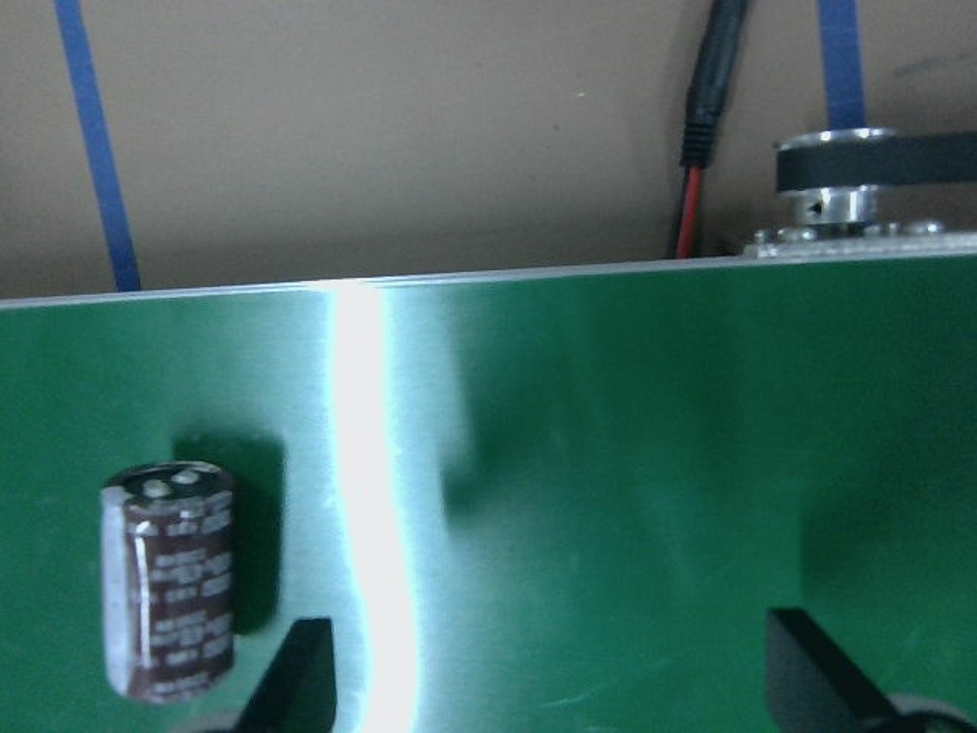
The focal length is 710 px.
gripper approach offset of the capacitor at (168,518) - 1.0 cm
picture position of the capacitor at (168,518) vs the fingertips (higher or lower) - higher
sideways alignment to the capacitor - left: 8.9 cm
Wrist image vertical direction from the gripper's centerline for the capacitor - up
